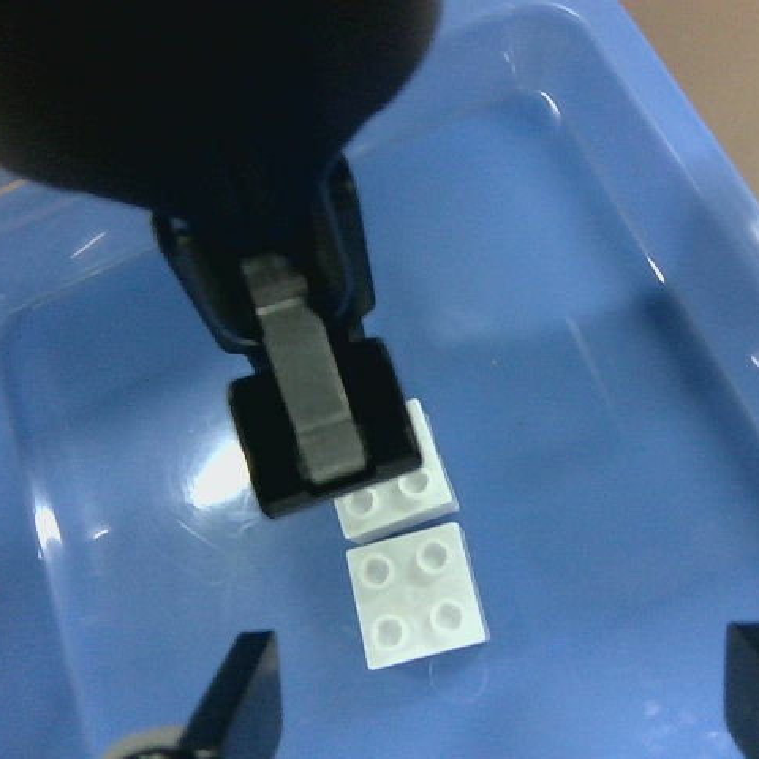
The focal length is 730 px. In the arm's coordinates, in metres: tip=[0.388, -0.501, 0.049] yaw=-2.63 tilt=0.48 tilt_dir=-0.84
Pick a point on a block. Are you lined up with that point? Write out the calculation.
Block: pixel (413, 581)
Where the gripper would land: (508, 652)
Error right in the picture ~ -0.023 m
Error up in the picture ~ 0.018 m
Picture right, in the arm's axes = (cos(yaw), sin(yaw)) = (cos(-2.63), sin(-2.63)) = (-0.872, -0.490)
Picture up, in the arm's axes = (-sin(yaw), cos(yaw)) = (0.490, -0.872)
Move = error right * picture right + error up * picture up = -0.023 * (-0.872, -0.490) + 0.018 * (0.490, -0.872) = (0.029, -0.004) m
New position = tip + move = (0.388, -0.501) + (0.029, -0.004) = (0.417, -0.505) m
Distance to move = sqrt(0.029**2 + (-0.004)**2) = 0.029 m
Lined up (within 0.02 m)? 0.029 >= 0.02, so no
